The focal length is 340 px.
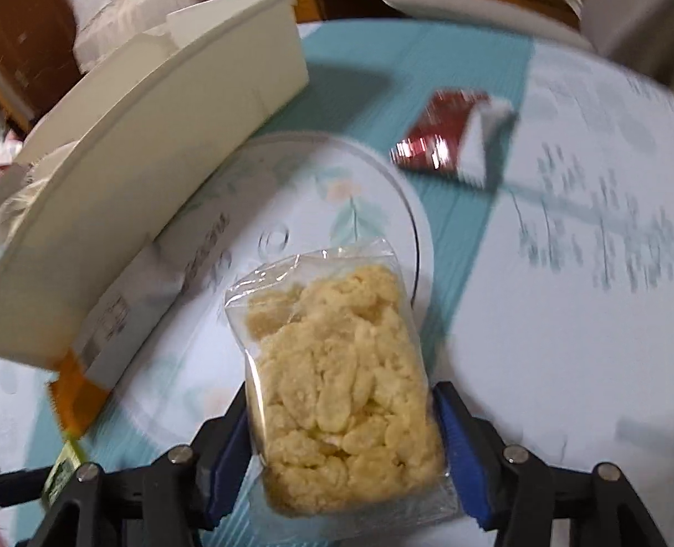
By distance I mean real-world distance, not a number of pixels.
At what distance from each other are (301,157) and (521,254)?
0.139m

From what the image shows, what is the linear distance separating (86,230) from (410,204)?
17.8 centimetres

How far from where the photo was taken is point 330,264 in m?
0.125

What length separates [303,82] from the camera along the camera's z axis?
0.231m

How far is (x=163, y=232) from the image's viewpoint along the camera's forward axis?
204mm

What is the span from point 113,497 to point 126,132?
0.551 feet

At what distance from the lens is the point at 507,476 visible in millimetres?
65

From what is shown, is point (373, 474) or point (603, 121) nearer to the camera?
point (373, 474)

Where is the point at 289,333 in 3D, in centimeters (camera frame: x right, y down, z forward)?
(-1.6, 1.9, 10.9)

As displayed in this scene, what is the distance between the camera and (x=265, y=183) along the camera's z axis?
199 mm

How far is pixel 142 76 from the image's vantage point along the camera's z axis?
1.002ft

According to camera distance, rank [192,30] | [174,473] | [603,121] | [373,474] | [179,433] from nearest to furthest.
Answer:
[174,473] < [373,474] < [179,433] < [603,121] < [192,30]

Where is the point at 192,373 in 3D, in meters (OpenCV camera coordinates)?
(-0.072, 0.049, 0.152)

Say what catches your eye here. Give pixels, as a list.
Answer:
- clear rice-cracker bag (342, 393)

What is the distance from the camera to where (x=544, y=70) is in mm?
202

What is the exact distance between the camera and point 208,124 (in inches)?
7.38

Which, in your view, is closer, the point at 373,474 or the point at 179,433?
the point at 373,474
